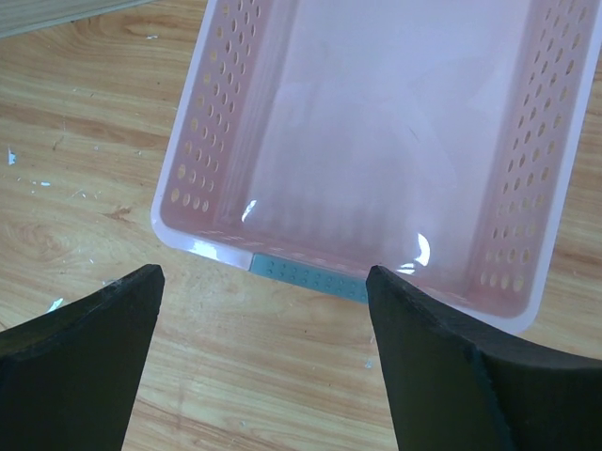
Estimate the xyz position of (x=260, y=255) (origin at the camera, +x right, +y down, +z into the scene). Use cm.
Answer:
(-2.2, 1.6, 21.8)

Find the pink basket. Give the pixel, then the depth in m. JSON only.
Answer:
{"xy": [197, 159], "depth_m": 0.256}

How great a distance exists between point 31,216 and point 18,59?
0.141 meters

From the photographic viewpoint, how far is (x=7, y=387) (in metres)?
0.064

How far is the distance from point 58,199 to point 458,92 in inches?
12.75

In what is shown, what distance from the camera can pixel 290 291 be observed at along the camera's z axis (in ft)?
0.978

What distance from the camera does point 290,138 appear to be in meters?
0.304

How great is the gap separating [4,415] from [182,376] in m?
0.256

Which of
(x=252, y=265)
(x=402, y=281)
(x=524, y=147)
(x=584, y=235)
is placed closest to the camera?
(x=402, y=281)

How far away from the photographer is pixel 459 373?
0.250ft

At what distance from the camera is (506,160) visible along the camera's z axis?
0.896ft

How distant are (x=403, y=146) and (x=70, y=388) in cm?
26.2

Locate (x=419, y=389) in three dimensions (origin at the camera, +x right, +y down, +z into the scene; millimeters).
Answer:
(28, 39, 98)

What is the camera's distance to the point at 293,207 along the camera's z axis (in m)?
0.300

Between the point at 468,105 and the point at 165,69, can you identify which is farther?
the point at 165,69

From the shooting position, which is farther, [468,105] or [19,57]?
[19,57]

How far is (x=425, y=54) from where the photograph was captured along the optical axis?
0.299 meters

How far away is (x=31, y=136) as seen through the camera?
1.089ft
